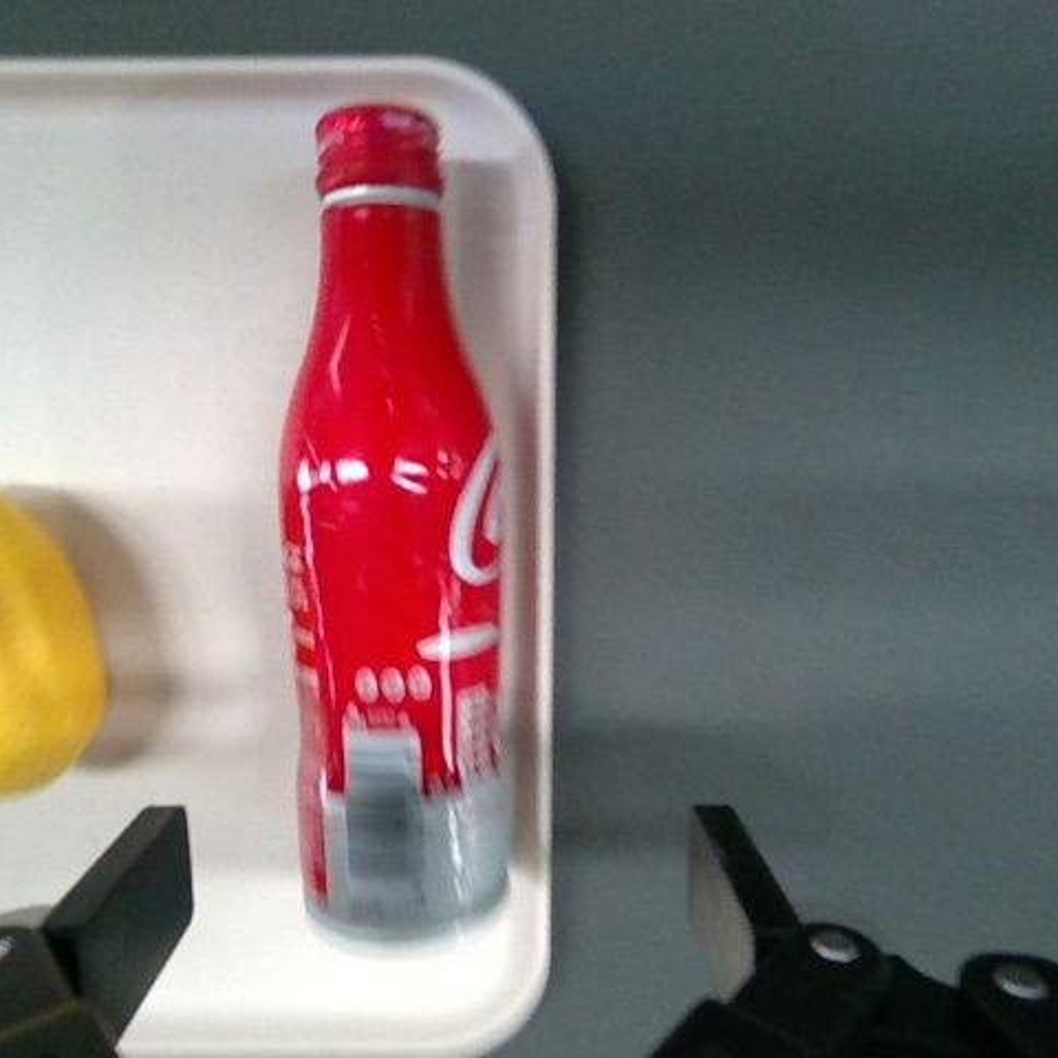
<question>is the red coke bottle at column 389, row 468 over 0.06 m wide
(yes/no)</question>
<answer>no</answer>
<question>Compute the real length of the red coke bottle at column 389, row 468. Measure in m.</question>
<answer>0.184 m</answer>
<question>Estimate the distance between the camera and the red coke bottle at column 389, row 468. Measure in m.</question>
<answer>0.181 m</answer>
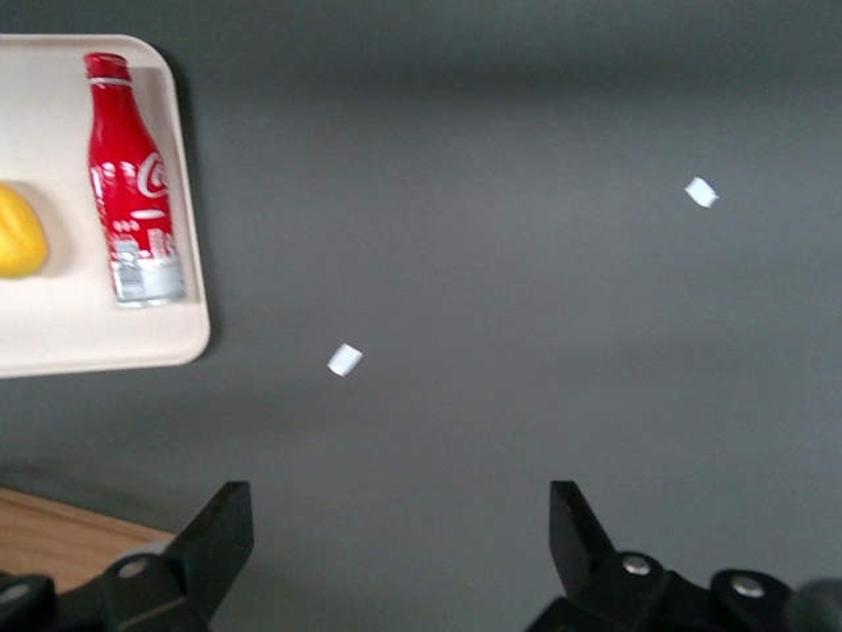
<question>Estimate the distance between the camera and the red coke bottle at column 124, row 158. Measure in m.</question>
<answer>0.377 m</answer>
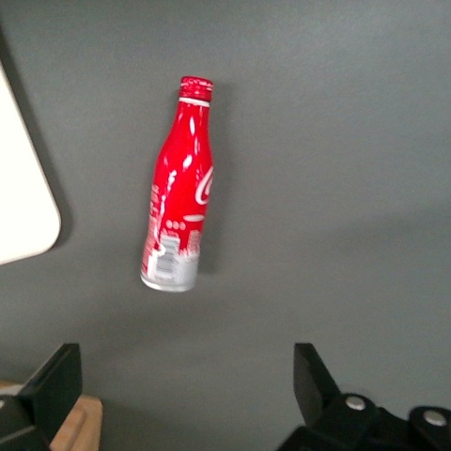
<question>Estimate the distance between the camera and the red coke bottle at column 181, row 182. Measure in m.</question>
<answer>0.304 m</answer>
